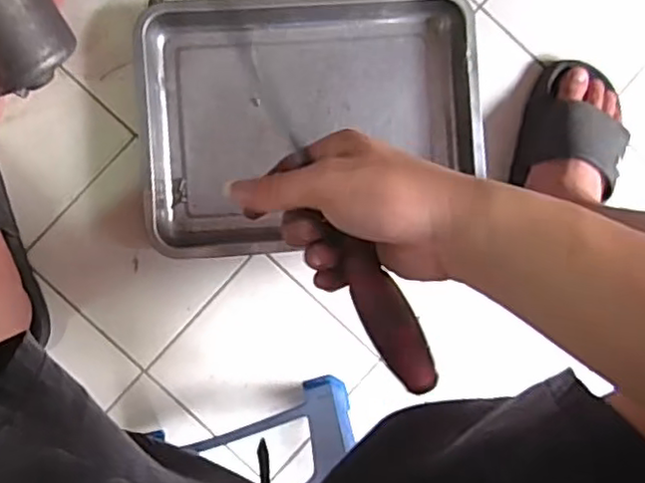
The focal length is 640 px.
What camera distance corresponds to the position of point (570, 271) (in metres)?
0.300

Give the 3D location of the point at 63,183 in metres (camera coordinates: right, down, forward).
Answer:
(-0.310, -0.069, 0.723)

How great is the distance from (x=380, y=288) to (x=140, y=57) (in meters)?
0.448

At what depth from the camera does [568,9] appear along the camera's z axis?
805 millimetres

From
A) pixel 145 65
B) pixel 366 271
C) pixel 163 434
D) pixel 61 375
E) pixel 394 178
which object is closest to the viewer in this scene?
pixel 394 178

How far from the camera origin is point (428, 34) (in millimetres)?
762

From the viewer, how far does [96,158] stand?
0.724 m

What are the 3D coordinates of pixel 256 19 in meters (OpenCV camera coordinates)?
(-0.081, -0.265, 0.732)

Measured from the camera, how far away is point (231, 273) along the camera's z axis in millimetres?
759

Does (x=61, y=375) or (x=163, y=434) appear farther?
(x=163, y=434)

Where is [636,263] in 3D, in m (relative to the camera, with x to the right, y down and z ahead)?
(0.132, 0.008, 0.293)

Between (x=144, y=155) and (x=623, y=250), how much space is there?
1.737 feet

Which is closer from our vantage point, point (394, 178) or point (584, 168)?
point (394, 178)

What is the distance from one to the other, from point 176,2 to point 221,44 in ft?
0.231

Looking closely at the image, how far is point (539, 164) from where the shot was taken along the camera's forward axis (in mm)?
747

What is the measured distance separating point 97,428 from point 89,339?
32.4 centimetres

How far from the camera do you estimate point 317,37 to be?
0.743 meters

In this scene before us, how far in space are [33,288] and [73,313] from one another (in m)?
0.055

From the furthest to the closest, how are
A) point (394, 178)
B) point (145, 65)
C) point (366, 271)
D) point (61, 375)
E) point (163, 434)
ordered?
point (163, 434), point (145, 65), point (61, 375), point (366, 271), point (394, 178)

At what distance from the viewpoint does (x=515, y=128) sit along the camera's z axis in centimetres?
79.2

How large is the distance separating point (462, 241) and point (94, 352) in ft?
1.814

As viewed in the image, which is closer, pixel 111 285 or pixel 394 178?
pixel 394 178

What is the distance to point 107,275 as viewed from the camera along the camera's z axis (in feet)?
2.422
